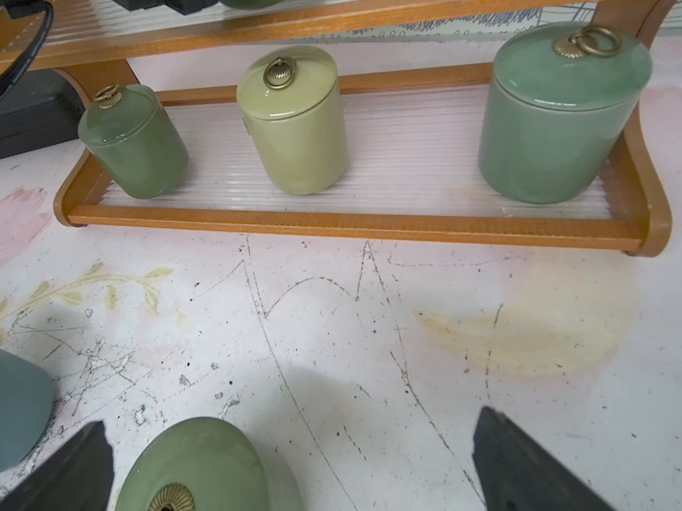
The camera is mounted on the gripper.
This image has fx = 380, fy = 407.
The camera's distance to the yellow-green canister @ (x=293, y=126) comes out to 26.4cm.
When the spot at (x=103, y=500) and the olive lid @ (x=191, y=496) are compared by camera distance, the farther is the olive lid @ (x=191, y=496).
From the viewpoint of this photo, the spot at (x=620, y=161) is 28.4cm away.
